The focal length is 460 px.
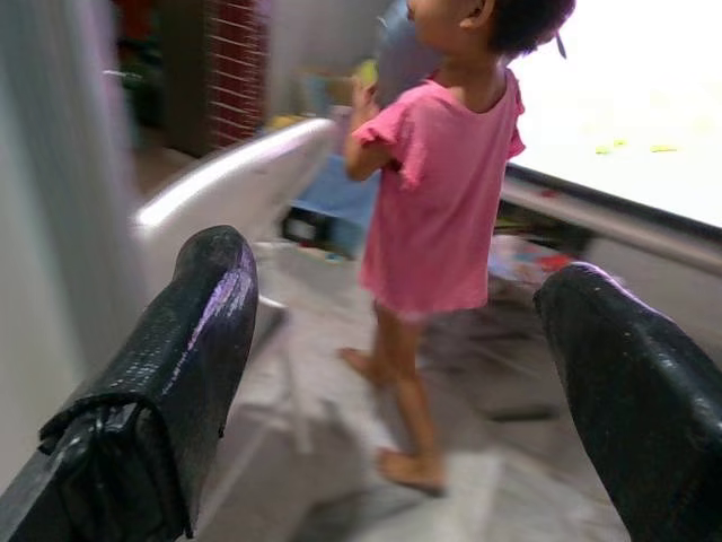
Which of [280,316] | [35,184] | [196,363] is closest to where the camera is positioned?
[196,363]

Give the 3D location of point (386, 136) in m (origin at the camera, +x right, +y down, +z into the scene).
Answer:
(0.038, -0.217, 0.744)

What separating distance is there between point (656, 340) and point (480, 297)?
34.98 inches

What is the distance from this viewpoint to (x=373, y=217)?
0.902m

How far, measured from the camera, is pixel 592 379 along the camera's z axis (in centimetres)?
7.9

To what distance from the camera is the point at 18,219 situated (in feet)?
0.629

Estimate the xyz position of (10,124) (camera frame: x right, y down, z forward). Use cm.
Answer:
(-13.7, -5.6, 17.4)

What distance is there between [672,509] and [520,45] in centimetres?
77.7

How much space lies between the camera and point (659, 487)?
0.065 m

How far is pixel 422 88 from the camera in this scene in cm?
76.1

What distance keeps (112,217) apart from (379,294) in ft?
2.381

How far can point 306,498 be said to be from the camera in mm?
901

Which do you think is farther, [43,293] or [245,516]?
[245,516]

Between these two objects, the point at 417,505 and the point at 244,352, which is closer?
the point at 244,352

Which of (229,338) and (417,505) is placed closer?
(229,338)

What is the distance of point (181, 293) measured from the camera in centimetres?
7.2

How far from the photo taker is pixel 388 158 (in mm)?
786

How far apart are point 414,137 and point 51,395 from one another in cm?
64.4

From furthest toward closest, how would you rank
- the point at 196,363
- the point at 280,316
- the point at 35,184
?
the point at 280,316
the point at 35,184
the point at 196,363

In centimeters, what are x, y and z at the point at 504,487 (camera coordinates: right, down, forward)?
(31.4, 48.5, 100.4)

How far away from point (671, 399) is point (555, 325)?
0.032m

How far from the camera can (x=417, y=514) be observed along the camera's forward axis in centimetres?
91.3
